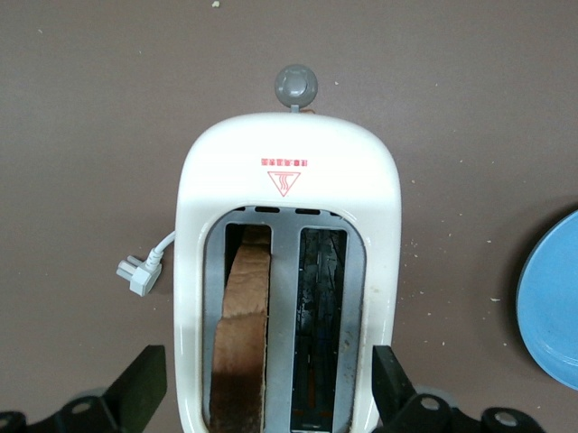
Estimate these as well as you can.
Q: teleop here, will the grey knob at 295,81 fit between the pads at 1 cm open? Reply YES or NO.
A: NO
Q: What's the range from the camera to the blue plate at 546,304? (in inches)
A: Around 13.5 in.
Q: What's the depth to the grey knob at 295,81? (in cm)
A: It's 19.2 cm away.
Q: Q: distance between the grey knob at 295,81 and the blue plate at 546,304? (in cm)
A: That's roughly 33.2 cm.
